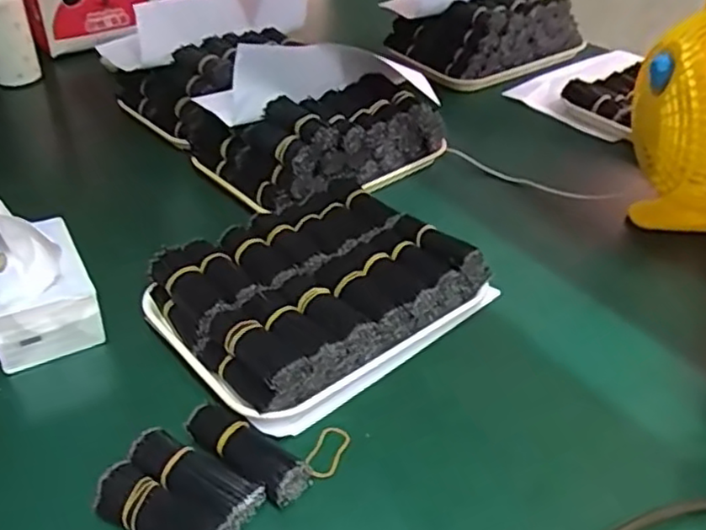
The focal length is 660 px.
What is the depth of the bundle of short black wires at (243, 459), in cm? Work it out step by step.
Edges: (194, 410), (301, 494)
Real span ≈ 10.6 cm
Span in pixels = √((301 - 194)² + (494 - 410)²) = 136 px
Depth = focal length × real span / span in pixels = 660 × 10.6 / 136 = 51.4 cm
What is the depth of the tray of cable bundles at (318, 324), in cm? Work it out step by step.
Edges: (230, 409), (473, 245)
Real span ≈ 28.8 cm
Span in pixels = √((473 - 230)² + (409 - 245)²) = 293 px
Depth = focal length × real span / span in pixels = 660 × 28.8 / 293 = 64.9 cm
